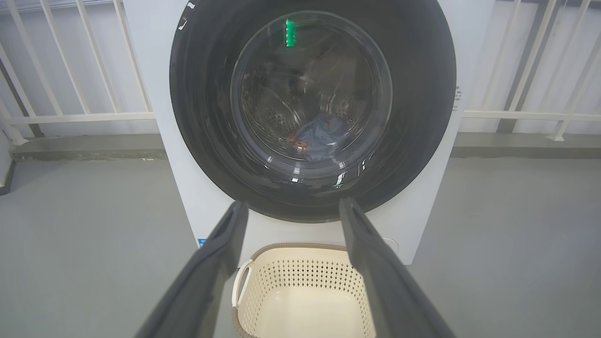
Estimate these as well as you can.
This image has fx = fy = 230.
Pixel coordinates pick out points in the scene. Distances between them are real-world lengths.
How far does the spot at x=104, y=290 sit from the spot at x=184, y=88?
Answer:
60.4cm
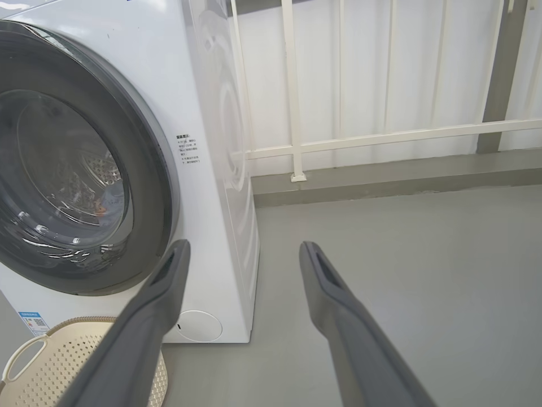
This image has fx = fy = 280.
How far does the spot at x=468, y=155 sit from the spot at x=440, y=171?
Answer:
19.5cm
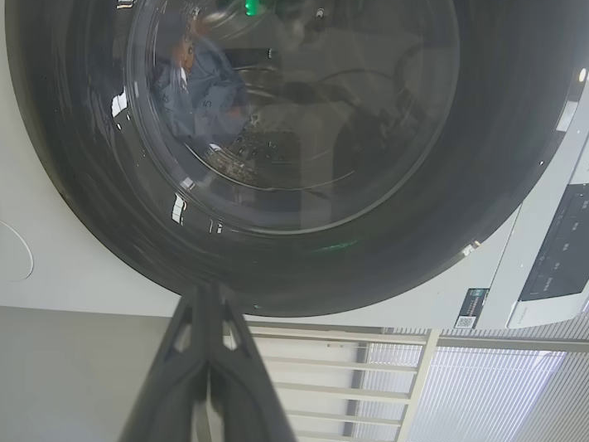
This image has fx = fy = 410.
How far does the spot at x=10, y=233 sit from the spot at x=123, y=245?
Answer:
17.4cm
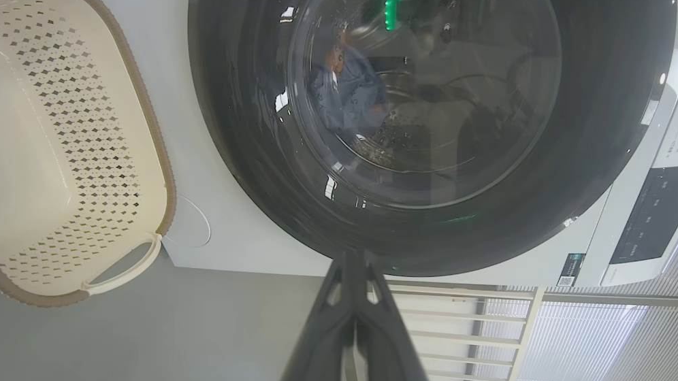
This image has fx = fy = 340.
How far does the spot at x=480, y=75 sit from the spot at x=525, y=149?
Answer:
10.0cm
